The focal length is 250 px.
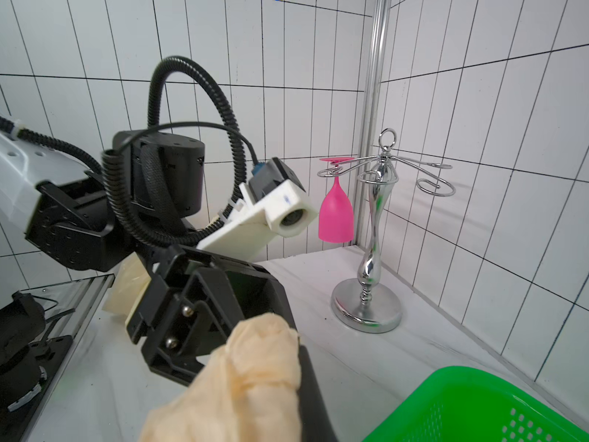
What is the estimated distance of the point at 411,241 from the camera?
2.079 feet

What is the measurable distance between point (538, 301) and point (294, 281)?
18.15 inches

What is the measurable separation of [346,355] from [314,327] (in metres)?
0.083

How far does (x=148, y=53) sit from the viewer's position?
51.5 centimetres

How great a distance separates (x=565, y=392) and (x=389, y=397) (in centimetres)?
26.1

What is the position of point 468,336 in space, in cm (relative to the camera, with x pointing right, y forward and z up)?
(34.4, 49.3, -21.2)

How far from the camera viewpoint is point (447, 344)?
1.543 ft

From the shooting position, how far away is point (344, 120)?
71.1 cm

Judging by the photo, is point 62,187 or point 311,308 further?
point 311,308

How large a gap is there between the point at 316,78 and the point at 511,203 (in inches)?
19.67

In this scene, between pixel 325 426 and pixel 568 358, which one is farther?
pixel 568 358

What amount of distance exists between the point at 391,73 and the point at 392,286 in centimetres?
51.5

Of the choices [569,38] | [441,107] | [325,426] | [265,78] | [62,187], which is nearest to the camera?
[325,426]

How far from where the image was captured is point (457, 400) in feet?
0.981

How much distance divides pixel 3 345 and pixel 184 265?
1.193 ft

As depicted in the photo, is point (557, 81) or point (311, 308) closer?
point (557, 81)

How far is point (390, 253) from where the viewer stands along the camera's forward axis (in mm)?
708

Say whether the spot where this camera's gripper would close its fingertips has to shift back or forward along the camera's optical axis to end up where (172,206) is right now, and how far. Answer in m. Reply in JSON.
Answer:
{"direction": "forward", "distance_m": 0.097}

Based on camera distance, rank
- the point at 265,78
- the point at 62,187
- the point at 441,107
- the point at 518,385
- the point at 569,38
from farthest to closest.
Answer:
the point at 265,78
the point at 441,107
the point at 518,385
the point at 569,38
the point at 62,187

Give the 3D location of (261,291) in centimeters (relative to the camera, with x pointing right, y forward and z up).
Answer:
(-2.7, 19.8, -5.2)

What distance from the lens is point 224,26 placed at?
54.3 cm

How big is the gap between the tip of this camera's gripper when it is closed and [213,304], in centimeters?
6.7

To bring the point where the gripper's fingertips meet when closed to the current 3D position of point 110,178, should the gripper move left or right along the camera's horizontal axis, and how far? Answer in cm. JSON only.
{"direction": "left", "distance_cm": 11.2}

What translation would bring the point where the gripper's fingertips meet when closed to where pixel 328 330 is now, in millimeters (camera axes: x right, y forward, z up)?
(67, 398, -152)

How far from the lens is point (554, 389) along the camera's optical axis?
0.384m

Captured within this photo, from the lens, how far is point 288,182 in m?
0.167

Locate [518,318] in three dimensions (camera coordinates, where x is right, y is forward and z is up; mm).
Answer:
(380, 422, -154)
